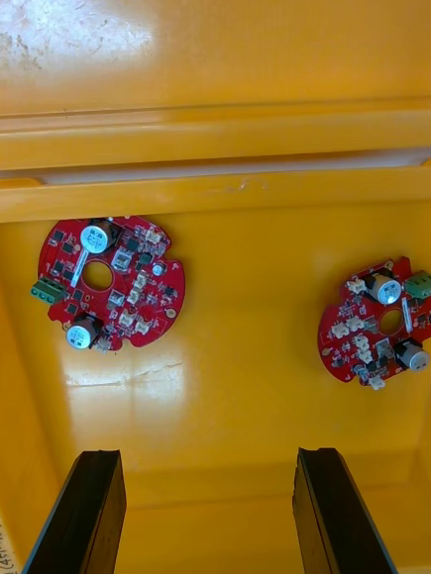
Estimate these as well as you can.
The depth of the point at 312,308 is 26.4 cm.
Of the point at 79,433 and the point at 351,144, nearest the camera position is the point at 351,144.
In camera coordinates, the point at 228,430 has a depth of 30.7 cm.
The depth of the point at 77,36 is 19.1 cm.
